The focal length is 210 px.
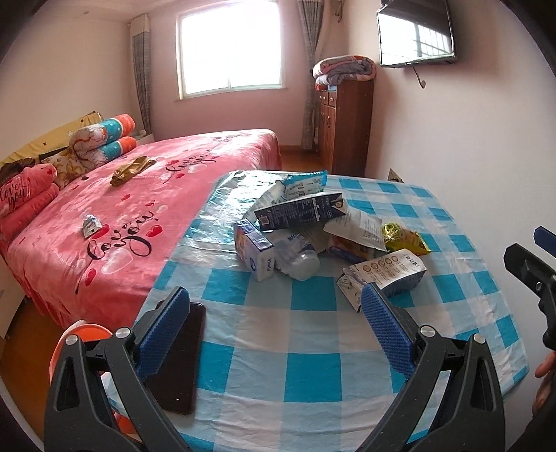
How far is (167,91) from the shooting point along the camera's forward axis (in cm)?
227.0

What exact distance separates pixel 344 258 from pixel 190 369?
0.244m

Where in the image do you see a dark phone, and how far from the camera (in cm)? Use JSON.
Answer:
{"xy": [181, 358], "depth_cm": 17.6}

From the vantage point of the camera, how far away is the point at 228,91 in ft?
7.637

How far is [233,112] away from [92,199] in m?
2.197

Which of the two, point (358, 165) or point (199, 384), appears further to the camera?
point (358, 165)

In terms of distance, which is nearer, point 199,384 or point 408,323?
point 408,323

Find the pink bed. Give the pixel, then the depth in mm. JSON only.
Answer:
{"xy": [139, 216], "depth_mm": 631}

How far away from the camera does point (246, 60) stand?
2.131 metres

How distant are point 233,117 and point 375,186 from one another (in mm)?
2555

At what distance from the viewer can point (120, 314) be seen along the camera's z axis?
0.353m

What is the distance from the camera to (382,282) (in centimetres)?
23.4

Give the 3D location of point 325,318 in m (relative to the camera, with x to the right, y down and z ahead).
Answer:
(0.059, 0.107, 0.230)

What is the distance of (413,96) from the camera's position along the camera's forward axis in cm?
79.3

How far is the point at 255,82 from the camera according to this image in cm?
233.0

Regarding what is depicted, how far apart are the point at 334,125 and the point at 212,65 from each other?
2.012m

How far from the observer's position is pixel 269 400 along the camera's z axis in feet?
0.500

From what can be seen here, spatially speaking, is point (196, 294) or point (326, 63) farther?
point (326, 63)

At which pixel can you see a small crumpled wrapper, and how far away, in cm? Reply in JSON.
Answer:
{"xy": [91, 225], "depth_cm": 58.1}

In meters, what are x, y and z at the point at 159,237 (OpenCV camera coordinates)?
(-0.314, 0.030, 0.519)
